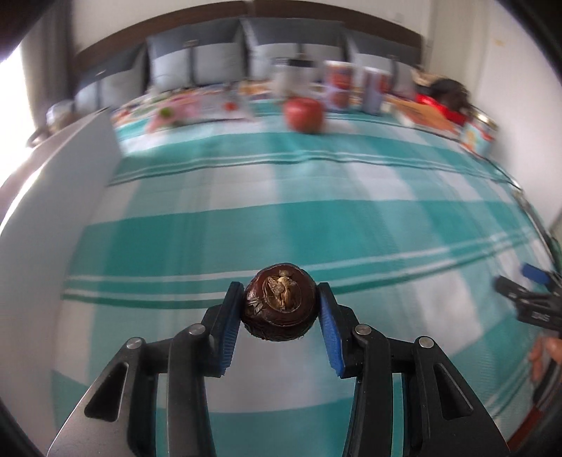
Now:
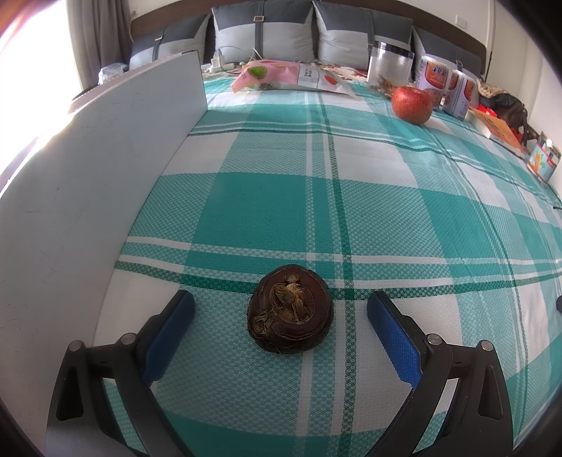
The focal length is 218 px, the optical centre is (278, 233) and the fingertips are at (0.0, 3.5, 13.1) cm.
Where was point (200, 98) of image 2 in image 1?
[114, 151]
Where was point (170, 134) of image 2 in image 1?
[89, 190]
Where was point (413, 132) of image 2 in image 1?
[302, 143]
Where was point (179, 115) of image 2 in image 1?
[96, 173]
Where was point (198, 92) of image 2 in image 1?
[110, 148]
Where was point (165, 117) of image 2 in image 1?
[83, 179]
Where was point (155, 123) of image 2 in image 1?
[76, 186]
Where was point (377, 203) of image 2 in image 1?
[232, 226]
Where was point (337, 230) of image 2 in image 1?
[191, 255]
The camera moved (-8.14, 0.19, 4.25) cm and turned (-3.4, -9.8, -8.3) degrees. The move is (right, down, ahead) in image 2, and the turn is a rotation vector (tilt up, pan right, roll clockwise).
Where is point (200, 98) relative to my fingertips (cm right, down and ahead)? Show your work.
Same point in image 1: (114, 151)
Lens distortion: too large to triangulate
Depth by eye ≈ 23.6 cm
Right of the camera ≈ -10.3 cm
Down from the camera ≈ -17.9 cm
From the fingertips = (right, down, depth) - fingertips = (-10.3, -17.9, 23.6) - (0.0, 3.5, 13.1) = (-10.3, -21.4, 10.5) cm
Between the fingers? no
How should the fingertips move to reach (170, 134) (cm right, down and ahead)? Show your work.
Same point in image 1: (89, 190)
Lens distortion: too large to triangulate
Depth by eye ≈ 18.3 cm
Right of the camera ≈ -10.8 cm
Down from the camera ≈ -9.9 cm
From the fingertips = (right, down, depth) - fingertips = (-10.8, -9.9, 18.3) - (0.0, 3.5, 13.1) = (-10.8, -13.4, 5.2) cm
Between the fingers? no
